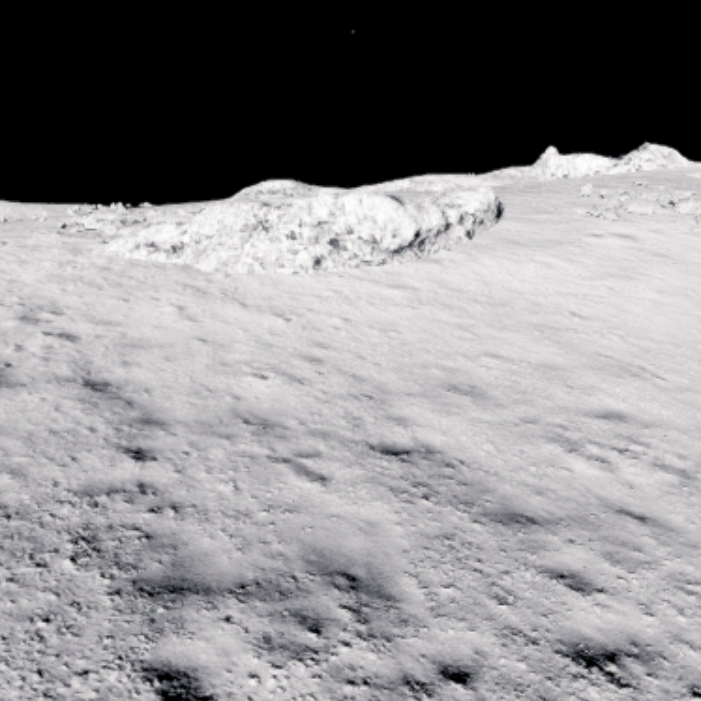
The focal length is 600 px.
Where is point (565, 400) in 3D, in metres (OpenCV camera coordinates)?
(4.19, 0.91, 11.68)

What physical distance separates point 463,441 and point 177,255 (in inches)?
577

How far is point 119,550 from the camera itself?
6928mm

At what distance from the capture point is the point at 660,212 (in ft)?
82.5

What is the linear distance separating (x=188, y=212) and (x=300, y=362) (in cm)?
1652

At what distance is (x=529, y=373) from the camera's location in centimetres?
1280

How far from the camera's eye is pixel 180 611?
239 inches

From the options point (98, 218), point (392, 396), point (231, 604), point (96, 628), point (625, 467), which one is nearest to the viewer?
point (96, 628)

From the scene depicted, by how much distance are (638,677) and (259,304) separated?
13.1m

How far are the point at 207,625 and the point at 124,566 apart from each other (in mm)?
1263

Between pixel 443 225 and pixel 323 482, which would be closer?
pixel 323 482

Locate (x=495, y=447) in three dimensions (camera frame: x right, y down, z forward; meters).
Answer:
(2.36, 1.49, 9.88)

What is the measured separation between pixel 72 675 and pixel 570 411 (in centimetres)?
875

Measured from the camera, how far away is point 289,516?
7.72m

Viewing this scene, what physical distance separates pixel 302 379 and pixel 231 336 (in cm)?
315

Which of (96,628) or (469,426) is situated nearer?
(96,628)

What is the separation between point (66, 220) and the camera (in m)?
30.0

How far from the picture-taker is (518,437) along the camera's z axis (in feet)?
33.5

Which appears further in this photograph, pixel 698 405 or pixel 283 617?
pixel 698 405

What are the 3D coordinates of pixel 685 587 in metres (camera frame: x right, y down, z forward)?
(3.75, 2.59, 6.95)

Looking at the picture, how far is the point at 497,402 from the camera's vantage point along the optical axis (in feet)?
37.7

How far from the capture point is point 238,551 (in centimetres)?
702

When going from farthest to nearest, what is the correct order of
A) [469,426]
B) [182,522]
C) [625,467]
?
[469,426]
[625,467]
[182,522]
